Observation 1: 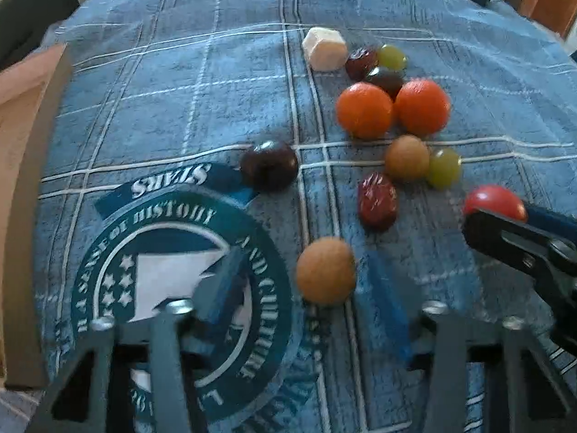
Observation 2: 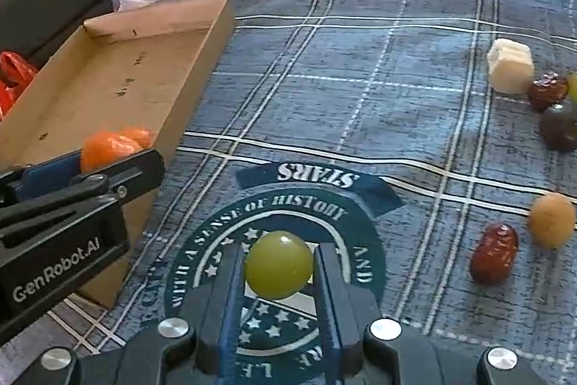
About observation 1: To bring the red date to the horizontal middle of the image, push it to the left.
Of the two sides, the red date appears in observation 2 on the right.
